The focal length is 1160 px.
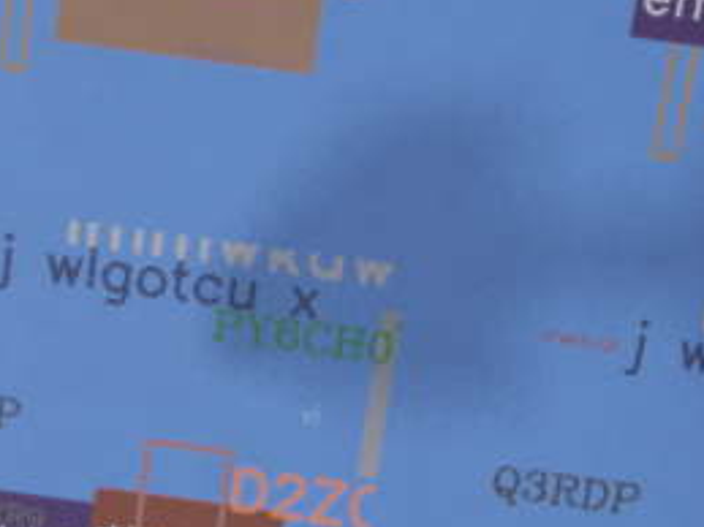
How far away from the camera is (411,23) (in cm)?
18.3

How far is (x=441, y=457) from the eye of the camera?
195 mm

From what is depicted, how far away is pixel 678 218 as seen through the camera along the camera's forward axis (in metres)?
0.190

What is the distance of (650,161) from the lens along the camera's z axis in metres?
0.188

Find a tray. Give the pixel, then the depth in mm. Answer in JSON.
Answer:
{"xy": [229, 270], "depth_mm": 188}

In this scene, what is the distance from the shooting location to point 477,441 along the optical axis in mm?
194

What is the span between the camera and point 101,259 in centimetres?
18.6

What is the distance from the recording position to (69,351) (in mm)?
188
